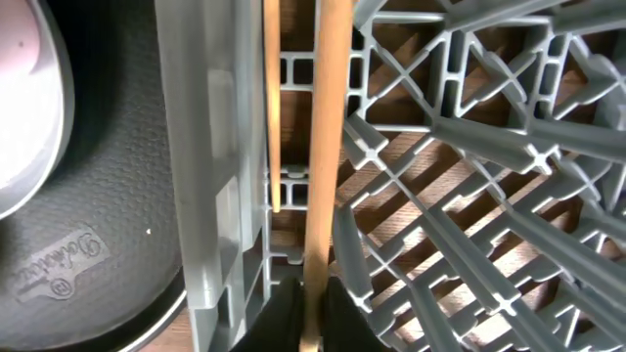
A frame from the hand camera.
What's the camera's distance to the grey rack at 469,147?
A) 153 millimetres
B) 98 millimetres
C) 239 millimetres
A
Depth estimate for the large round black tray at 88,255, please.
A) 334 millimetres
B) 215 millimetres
B
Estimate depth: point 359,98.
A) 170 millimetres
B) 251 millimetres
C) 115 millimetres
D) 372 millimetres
A
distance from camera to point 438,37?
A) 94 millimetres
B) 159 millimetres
B
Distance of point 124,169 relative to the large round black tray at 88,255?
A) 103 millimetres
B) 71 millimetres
B
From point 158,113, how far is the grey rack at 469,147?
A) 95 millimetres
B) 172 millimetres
B
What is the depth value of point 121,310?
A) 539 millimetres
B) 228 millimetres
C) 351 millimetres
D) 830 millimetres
B
